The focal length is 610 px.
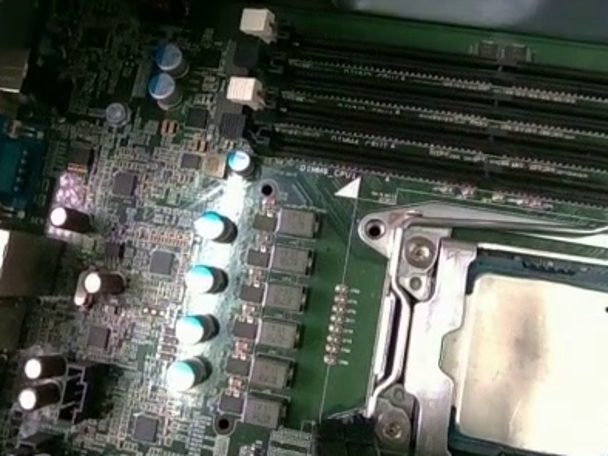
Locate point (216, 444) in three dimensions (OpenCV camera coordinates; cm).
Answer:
(-2.4, 5.9, 17.1)

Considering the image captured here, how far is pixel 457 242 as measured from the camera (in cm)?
16.3

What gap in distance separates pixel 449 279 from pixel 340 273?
0.098 ft

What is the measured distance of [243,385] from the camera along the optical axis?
0.170 metres

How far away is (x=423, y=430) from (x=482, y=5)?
11.7cm

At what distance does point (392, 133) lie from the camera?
173 mm

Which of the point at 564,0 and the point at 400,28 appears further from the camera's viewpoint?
the point at 400,28

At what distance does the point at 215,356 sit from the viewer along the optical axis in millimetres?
173

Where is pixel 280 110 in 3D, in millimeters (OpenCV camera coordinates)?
(-7, -34, 173)

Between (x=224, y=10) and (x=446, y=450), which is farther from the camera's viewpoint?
(x=224, y=10)

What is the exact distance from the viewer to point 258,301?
171 millimetres

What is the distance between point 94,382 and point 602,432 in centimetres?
13.3

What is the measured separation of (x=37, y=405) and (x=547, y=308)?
0.448 feet

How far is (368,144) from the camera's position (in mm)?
174

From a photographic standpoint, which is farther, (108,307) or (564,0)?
(108,307)

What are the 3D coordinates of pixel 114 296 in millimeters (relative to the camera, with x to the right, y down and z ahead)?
(-55, 20, 178)

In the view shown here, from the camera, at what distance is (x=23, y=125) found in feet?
0.596

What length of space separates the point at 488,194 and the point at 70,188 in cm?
12.2

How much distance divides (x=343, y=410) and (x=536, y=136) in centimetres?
9.1

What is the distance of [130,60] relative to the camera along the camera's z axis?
18.5cm

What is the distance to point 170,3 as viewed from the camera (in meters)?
0.183
